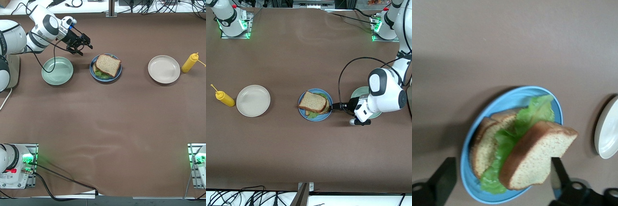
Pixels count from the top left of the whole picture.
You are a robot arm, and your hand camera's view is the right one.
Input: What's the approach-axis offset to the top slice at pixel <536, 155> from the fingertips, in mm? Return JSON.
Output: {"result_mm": 60}
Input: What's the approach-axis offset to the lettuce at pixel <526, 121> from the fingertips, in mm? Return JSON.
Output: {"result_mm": 118}
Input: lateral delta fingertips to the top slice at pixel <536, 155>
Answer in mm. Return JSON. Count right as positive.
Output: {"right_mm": 35}
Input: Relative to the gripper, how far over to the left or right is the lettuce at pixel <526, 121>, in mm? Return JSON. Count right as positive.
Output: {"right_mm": 26}
